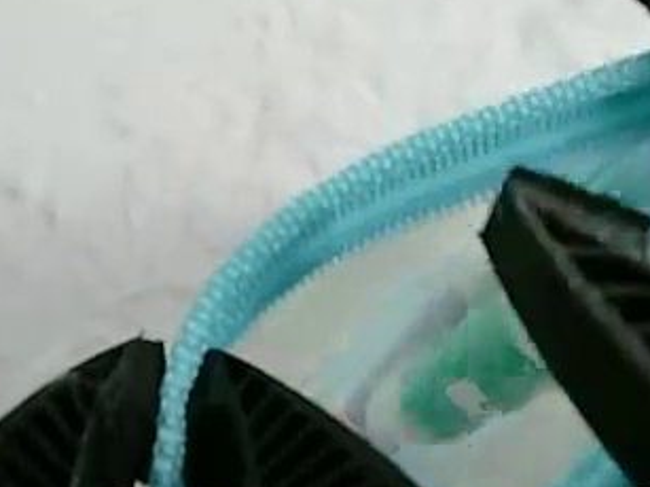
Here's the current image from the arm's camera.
Out of point [83, 337] and point [333, 460], the one further from the camera is point [83, 337].
Seen from the camera, point [166, 193] lies at a depth of 31.7 cm.
The scene depth at point [346, 22] is 32.8 cm.
The z-distance from the camera to point [289, 140] is 32.1 cm.
The range from the camera to point [299, 81] is 32.4 cm.
Looking through the camera, point [170, 176] is about 31.8 cm away.
distance from point [166, 193] to point [83, 337] is roughly 5.5 cm
